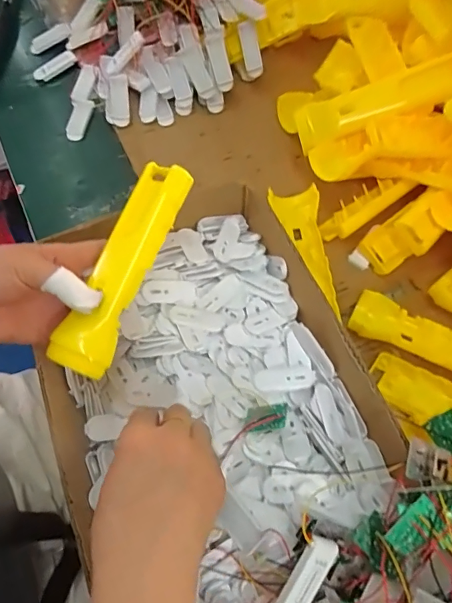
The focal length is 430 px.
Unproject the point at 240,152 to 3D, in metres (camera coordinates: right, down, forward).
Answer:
(0.016, -0.173, 0.526)

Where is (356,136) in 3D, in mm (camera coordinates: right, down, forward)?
(135, -169, 470)

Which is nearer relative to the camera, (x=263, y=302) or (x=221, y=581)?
(x=221, y=581)

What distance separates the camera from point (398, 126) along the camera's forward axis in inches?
17.42

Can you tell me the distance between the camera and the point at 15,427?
37.5 cm

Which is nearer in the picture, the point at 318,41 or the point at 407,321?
the point at 407,321

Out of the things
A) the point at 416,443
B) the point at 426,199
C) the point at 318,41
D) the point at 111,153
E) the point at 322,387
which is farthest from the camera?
the point at 318,41

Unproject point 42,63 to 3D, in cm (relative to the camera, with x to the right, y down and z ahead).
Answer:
(-23.8, -30.5, 57.6)

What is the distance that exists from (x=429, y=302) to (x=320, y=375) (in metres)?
0.17

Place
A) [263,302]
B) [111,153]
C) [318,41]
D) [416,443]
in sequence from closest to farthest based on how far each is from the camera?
[416,443], [263,302], [111,153], [318,41]

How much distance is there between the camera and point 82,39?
576 millimetres

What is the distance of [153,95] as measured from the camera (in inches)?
21.20

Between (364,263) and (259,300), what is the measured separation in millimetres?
139

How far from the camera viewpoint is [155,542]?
0.22 meters

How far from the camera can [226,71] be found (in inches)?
20.82

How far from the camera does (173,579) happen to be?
0.21m

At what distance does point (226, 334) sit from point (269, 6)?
0.42 metres

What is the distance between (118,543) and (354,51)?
559mm

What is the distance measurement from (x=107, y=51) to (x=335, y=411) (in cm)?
52.1

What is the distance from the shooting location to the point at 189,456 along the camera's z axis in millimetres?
256

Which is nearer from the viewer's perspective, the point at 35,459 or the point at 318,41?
the point at 35,459

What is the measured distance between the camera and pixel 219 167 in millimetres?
513

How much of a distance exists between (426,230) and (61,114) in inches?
17.26
